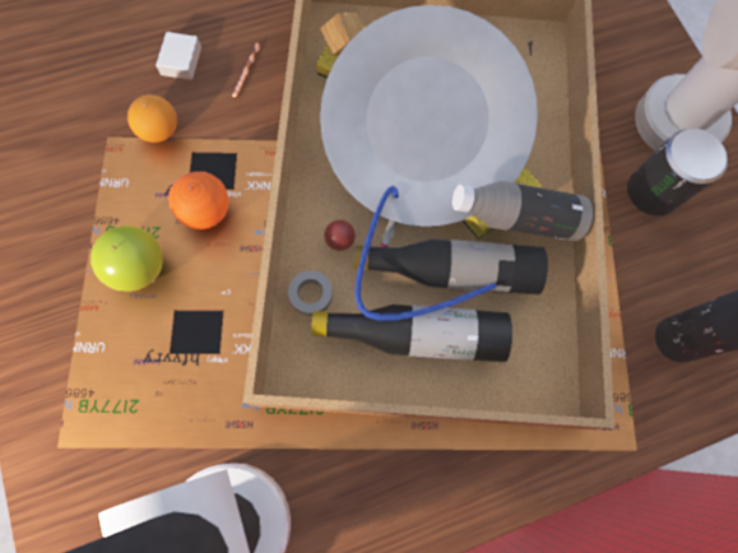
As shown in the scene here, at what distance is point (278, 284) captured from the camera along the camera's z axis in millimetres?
714

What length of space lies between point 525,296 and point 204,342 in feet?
1.33

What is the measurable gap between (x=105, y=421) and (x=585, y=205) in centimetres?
62.4

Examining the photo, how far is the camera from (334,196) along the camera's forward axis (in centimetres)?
74.9

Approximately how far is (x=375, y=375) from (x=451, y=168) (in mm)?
276

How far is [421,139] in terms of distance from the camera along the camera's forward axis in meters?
0.71

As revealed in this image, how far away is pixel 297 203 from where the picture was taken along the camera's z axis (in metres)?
0.75

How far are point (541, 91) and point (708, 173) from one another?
0.26 meters

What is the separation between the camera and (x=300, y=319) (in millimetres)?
702

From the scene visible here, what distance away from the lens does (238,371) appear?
685 mm

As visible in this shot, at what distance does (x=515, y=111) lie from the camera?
688 millimetres

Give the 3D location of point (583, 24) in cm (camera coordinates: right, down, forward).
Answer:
(29.2, -34.4, 76.1)

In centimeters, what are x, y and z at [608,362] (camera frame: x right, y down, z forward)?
(26.7, 9.6, 62.4)

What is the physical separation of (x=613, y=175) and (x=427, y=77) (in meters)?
0.30

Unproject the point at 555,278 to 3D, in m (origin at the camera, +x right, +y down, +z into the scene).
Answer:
(0.241, 0.002, 0.725)

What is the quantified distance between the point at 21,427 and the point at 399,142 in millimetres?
566

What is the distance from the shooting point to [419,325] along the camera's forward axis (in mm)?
642

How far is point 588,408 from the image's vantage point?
2.150 ft
